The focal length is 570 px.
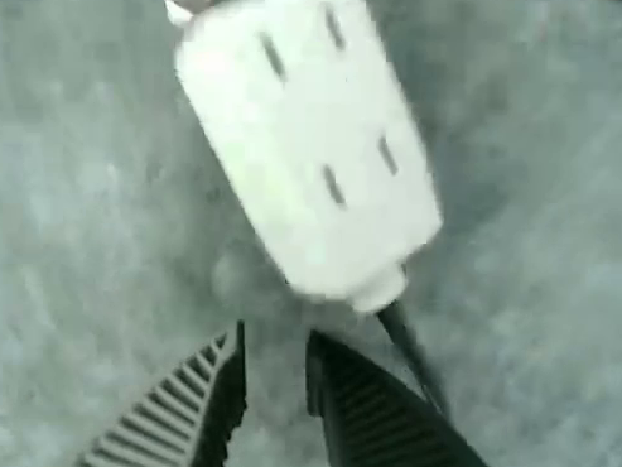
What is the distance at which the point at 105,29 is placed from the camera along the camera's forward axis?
100mm

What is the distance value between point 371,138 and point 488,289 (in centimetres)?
5.5

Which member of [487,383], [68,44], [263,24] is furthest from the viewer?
[487,383]

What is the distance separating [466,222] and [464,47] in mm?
33

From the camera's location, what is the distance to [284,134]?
0.071m

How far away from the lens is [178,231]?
108 millimetres

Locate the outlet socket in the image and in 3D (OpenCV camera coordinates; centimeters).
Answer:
[305, 130], at (-0.1, -1.3, 7.2)

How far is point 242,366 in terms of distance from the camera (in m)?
0.107

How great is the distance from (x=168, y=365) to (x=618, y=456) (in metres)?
0.099

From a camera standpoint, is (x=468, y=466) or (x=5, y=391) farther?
(x=5, y=391)

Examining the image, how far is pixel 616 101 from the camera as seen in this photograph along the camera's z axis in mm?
112

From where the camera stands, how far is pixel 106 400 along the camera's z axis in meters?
0.114

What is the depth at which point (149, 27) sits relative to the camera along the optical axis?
0.100 meters

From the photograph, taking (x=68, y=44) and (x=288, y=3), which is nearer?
(x=288, y=3)

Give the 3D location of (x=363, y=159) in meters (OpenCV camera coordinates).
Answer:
(0.007, -0.010, 0.076)

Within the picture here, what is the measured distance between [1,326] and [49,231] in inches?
0.84

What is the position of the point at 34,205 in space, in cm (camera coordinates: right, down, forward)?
(-5.1, -0.5, 10.4)

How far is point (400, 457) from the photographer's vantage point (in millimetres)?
81
